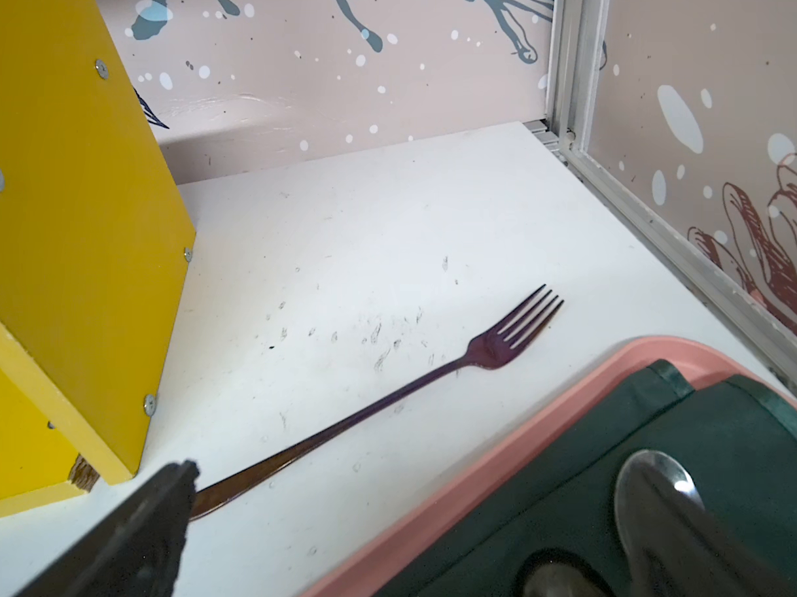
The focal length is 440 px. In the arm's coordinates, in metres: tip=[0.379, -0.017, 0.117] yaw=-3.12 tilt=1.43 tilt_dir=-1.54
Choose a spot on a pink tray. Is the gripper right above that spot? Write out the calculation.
Pink tray: pixel (519, 450)
Where the gripper would land: below the image
Gap right in the image: about 0.046 m
Gap up in the image: about 0.064 m
Image right, in the arm's axes = (cos(yaw), sin(yaw)) = (cos(-3.12), sin(-3.12)) = (-1.000, -0.022)
Image up, in the arm's axes = (-sin(yaw), cos(yaw)) = (0.022, -1.000)
Move = gap right * image right + gap up * image up = 0.046 * (-1.000, -0.022) + 0.064 * (0.022, -1.000) = (-0.045, -0.065) m
Goal = tip + move = (0.379, -0.017) + (-0.045, -0.065) = (0.334, -0.082) m
Length of the move = sqrt((-0.045)^2 + (-0.065)^2) = 0.079 m
Lined up (within 0.02 m)? 0.079 >= 0.02, so no
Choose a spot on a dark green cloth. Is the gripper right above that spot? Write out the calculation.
Dark green cloth: pixel (792, 491)
Where the gripper would land: below the image
Gap right in the image: about 0.146 m
Gap up in the image: about 0.039 m
Image right, in the arm's axes = (cos(yaw), sin(yaw)) = (cos(-3.12), sin(-3.12)) = (-1.000, -0.022)
Image up, in the arm's axes = (-sin(yaw), cos(yaw)) = (0.022, -1.000)
Move = gap right * image right + gap up * image up = 0.146 * (-1.000, -0.022) + 0.039 * (0.022, -1.000) = (-0.145, -0.042) m
Goal = tip + move = (0.379, -0.017) + (-0.145, -0.042) = (0.234, -0.059) m
Length of the move = sqrt((-0.145)^2 + (-0.042)^2) = 0.151 m
Lined up (within 0.02 m)? 0.151 >= 0.02, so no
